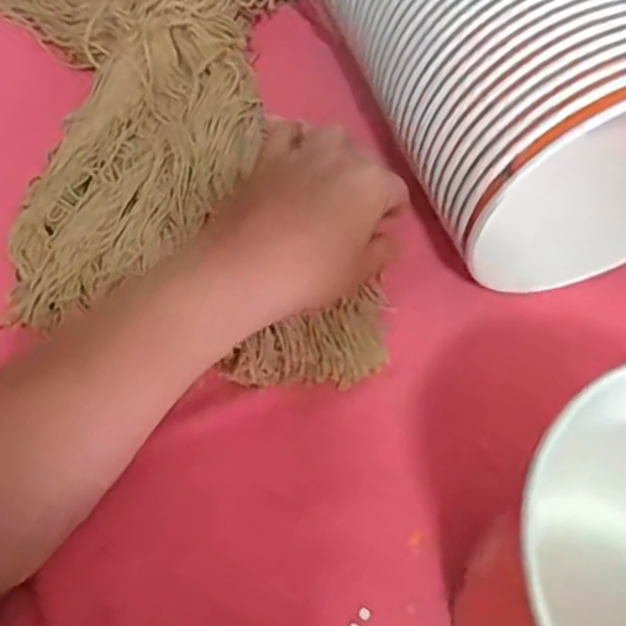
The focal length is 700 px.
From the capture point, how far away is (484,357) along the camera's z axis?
0.418 metres

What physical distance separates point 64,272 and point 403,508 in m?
0.223

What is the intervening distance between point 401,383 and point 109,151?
0.722ft

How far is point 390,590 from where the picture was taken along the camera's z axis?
1.148ft

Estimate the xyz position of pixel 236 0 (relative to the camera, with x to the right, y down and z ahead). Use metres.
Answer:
(-0.054, -0.216, 0.478)

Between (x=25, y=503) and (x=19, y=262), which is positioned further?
(x=19, y=262)

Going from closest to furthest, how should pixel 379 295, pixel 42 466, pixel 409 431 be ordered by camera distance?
pixel 42 466
pixel 409 431
pixel 379 295

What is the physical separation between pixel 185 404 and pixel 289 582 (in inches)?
4.16

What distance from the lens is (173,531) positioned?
34.9 centimetres

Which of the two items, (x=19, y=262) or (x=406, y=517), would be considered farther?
(x=19, y=262)

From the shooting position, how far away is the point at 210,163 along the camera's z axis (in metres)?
0.401

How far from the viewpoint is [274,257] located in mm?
321

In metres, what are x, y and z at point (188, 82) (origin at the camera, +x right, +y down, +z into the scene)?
(-0.077, -0.142, 0.422)

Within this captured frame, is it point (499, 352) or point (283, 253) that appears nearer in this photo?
point (283, 253)

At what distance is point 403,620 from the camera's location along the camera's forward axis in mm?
344

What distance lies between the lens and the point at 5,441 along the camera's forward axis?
298 mm

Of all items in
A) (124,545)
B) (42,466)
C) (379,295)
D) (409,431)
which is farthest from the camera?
(379,295)

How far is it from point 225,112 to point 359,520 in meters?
0.240

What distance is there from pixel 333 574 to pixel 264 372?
11.0 cm

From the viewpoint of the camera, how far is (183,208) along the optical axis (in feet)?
1.293

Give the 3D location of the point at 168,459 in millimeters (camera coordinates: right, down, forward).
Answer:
(-77, 77, 365)

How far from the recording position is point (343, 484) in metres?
0.371

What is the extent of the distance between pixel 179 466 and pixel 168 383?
0.221 ft
